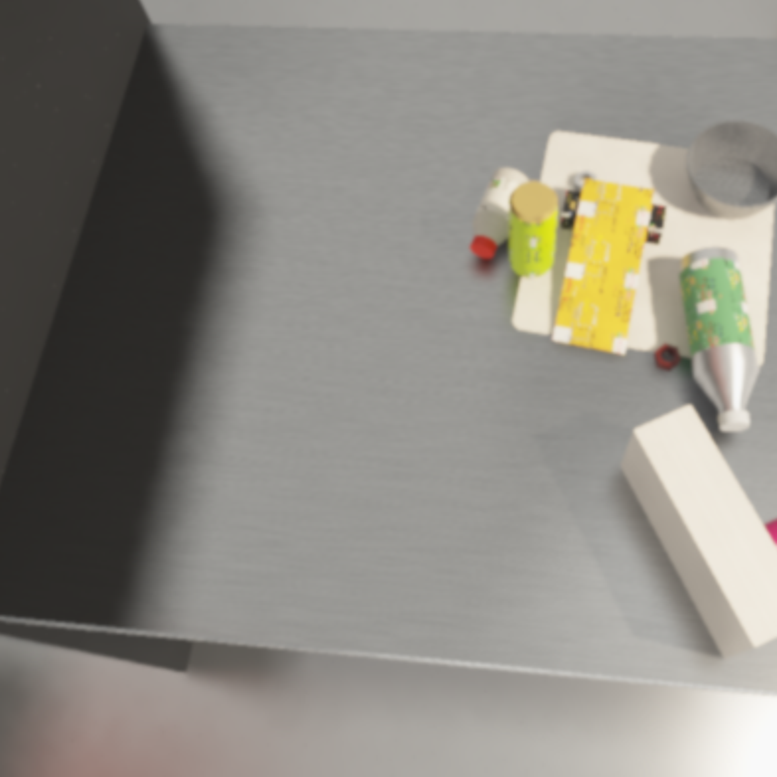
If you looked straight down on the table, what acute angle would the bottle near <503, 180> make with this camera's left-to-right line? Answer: approx. 67 degrees
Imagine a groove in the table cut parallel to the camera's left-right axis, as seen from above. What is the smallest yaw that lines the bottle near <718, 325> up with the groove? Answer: approx. 89 degrees
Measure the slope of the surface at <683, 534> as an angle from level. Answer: approx. 89 degrees
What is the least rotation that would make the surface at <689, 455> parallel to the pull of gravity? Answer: approx. 90 degrees
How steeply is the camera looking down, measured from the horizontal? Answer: approx. 68 degrees
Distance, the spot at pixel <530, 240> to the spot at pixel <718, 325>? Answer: approx. 22.1cm
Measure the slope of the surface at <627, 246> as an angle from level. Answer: approx. 12 degrees
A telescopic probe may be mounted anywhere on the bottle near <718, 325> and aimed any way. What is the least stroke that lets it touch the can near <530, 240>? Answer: approx. 14.3cm
